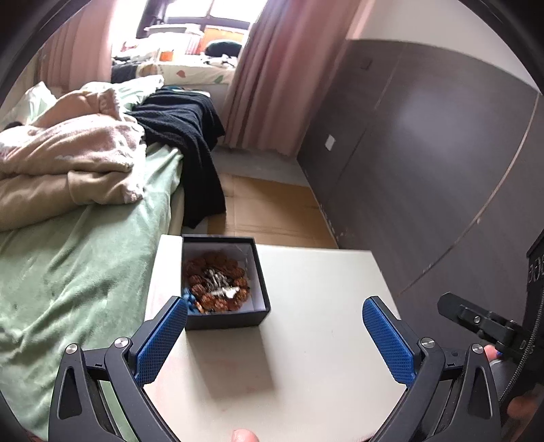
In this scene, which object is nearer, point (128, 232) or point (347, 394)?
point (347, 394)

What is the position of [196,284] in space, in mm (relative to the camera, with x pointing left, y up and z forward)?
(96, -60, 244)

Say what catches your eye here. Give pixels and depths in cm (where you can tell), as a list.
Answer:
- green sheet (75, 265)
- open black box (226, 321): 22.6 cm
- dark wardrobe wall (425, 170): 58.5 cm
- beige blanket (68, 160)
- black knit garment (184, 136): 54.0 cm
- small white table (323, 306): 31.4 cm

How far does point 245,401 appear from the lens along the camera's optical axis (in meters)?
0.19

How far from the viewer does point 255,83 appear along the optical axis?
1.12 m

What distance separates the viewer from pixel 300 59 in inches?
39.76

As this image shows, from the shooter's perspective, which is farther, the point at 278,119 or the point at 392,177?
the point at 278,119

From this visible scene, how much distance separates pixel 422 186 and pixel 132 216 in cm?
85.6

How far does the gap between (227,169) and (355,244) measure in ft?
2.97

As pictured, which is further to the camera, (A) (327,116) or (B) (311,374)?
(A) (327,116)

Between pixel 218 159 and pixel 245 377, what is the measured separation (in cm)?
137.4

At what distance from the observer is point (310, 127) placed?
4.762 ft

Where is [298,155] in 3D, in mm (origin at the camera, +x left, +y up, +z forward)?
(-207, 671, 1640)

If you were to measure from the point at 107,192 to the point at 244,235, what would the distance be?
2.282 ft

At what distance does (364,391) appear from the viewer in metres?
0.22

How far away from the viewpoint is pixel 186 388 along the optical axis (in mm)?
177

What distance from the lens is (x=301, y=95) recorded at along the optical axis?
1.20 m

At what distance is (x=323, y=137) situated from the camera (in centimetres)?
128.6
